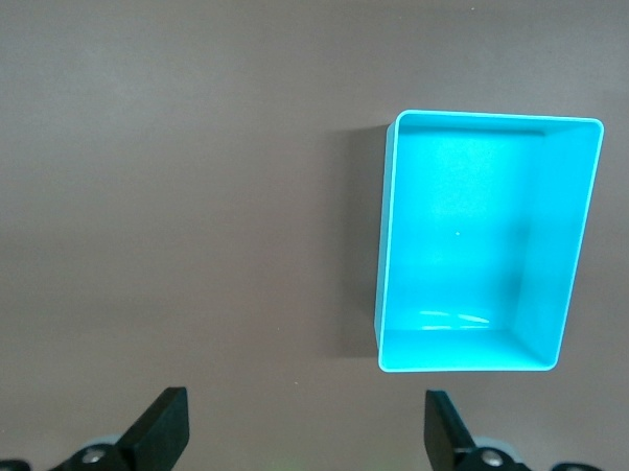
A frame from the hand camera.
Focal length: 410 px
### Work out how far the gripper fingertips are from the bin at pixel [476, 359].
Roughly 0.432 metres.

